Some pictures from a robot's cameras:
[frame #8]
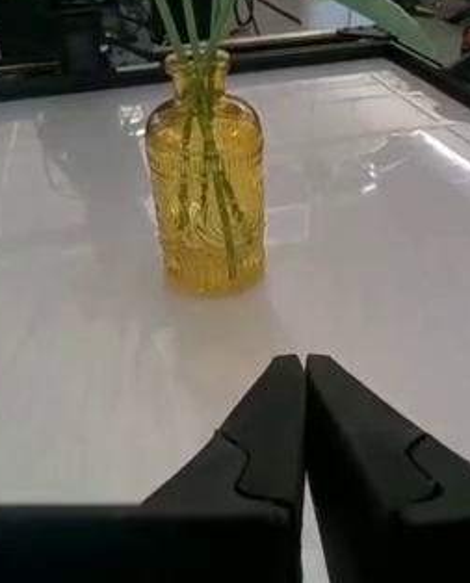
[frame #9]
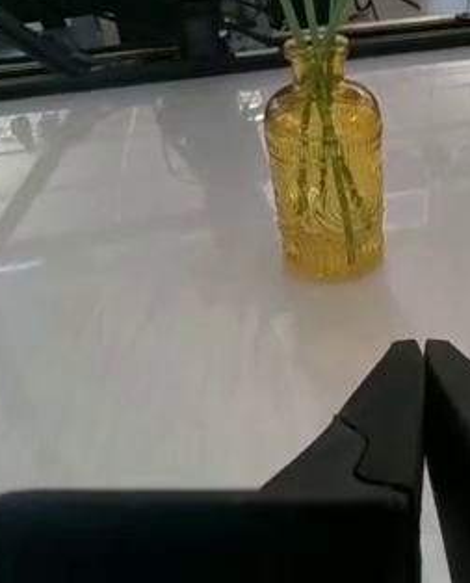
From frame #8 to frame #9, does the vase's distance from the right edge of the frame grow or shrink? shrink
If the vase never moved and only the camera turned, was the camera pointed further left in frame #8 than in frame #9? no
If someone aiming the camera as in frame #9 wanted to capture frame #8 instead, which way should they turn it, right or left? right
